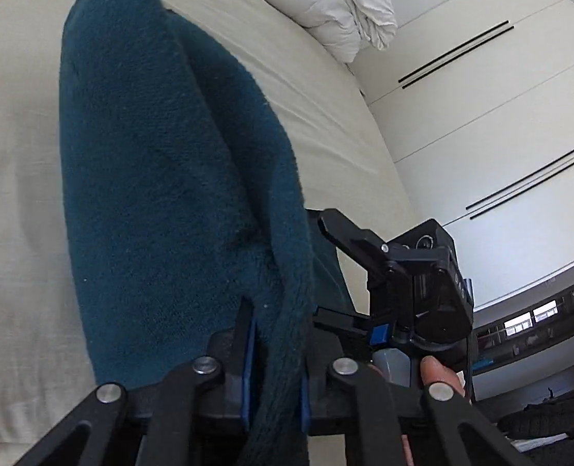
Tell me the distance from the viewpoint to pixel [527, 181]. No need to be exact. Say it as you would aloud.
=> four feet
camera to pixel [503, 285] distance pls
No need to be exact. Say it as you would aloud.
=> five feet
Depth order question: does pixel [331, 230] come after pixel [303, 274] going away from the camera?
=> yep
